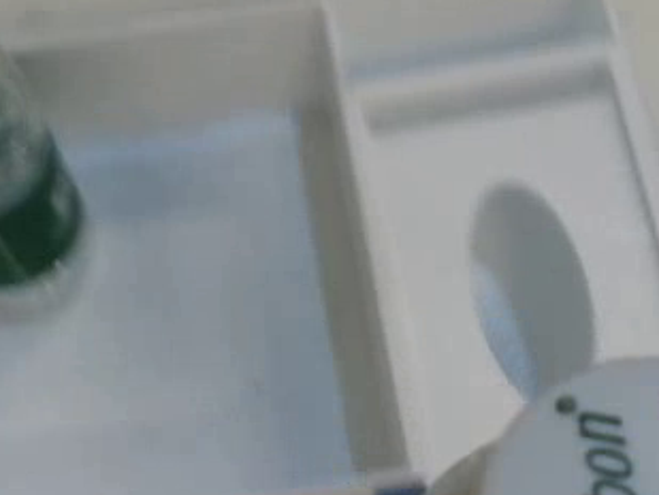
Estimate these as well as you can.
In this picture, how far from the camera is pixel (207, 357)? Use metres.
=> Roughly 0.518 m
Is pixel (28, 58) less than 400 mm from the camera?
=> No
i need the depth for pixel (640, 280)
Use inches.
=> Roughly 18.9 in
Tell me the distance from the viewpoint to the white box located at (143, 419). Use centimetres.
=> Roughly 50.8 cm
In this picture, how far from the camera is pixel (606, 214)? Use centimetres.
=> Roughly 49.0 cm
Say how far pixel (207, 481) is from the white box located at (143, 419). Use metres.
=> Roughly 0.037 m
